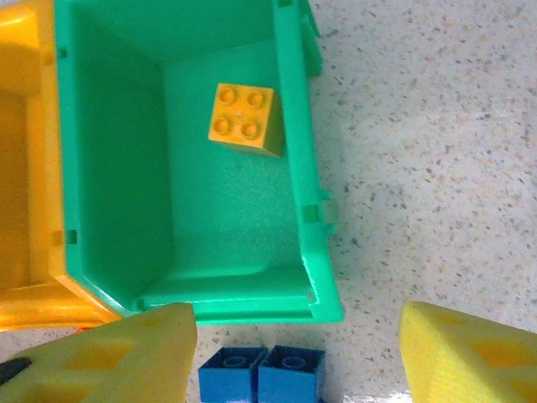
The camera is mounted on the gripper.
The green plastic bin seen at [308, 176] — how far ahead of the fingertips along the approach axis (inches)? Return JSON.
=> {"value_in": 2.3}
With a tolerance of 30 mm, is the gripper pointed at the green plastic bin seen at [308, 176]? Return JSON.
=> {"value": true}
